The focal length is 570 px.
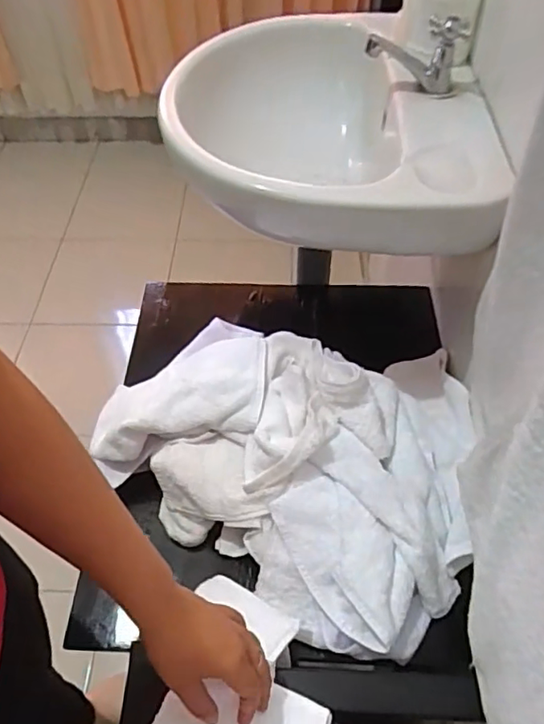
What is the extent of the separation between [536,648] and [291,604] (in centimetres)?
28.3

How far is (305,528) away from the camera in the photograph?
629 mm

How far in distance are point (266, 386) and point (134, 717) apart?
0.39 metres

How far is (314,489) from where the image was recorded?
2.124ft

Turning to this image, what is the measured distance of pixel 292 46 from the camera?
0.79 m

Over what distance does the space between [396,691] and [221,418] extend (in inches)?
13.60

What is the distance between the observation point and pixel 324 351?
774mm

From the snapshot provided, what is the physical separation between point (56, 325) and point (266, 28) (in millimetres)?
1611

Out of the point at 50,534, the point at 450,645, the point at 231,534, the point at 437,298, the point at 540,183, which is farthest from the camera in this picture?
the point at 437,298

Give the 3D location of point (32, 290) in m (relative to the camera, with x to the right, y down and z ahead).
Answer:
(-0.931, -0.278, 2.181)

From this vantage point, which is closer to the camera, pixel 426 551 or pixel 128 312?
pixel 426 551

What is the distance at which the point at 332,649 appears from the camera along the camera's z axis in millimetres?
596

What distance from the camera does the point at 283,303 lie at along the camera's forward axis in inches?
38.42

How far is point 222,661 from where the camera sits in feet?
1.44

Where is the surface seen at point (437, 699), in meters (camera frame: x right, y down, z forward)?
(0.161, 0.330, 0.541)

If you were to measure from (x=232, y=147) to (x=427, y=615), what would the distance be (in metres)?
0.73

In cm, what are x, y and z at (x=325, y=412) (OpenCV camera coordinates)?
(6.7, 6.3, 70.3)

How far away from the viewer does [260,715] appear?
0.51 metres

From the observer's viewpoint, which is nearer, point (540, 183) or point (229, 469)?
point (540, 183)

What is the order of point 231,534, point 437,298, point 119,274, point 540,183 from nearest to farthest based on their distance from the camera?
point 540,183
point 231,534
point 437,298
point 119,274

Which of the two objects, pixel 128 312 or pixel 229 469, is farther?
pixel 128 312

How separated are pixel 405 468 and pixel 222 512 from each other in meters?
0.23

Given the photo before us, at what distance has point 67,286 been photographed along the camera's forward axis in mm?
2132
